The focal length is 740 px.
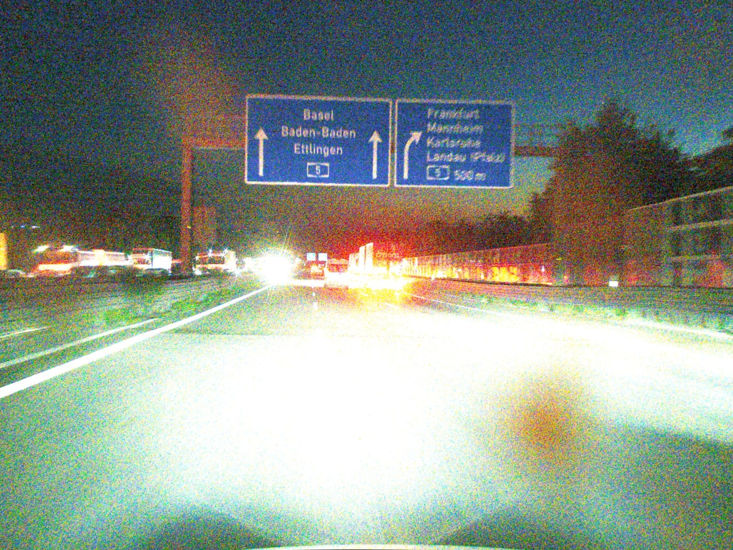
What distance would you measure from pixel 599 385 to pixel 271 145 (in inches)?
1090

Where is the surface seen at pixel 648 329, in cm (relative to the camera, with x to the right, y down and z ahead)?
(803, 147, 2122)

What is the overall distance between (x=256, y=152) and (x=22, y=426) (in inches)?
1159

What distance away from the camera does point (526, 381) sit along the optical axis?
1025cm

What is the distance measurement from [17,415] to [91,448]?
1.74 metres

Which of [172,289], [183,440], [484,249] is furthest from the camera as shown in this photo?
[484,249]

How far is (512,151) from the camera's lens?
119 ft

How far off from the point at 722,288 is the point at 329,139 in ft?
65.3

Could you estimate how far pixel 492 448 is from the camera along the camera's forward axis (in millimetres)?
6300

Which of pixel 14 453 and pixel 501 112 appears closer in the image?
pixel 14 453

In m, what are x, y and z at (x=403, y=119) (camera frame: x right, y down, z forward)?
(1.79, -7.18, 35.90)

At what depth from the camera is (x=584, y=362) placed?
496 inches

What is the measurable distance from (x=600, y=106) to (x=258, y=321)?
2899cm

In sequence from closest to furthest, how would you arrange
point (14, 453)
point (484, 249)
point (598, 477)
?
point (598, 477)
point (14, 453)
point (484, 249)

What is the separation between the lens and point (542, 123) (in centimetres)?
3651

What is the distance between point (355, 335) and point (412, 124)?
20.5 meters

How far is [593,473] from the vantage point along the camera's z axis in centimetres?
561

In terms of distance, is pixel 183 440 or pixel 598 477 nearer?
pixel 598 477

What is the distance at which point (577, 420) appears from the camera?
7.58m

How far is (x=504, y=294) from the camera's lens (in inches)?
1729

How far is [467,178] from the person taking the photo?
36292 mm

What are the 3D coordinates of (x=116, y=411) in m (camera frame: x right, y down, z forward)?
(-2.66, 1.38, 7.82)

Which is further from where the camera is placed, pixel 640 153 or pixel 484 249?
pixel 484 249
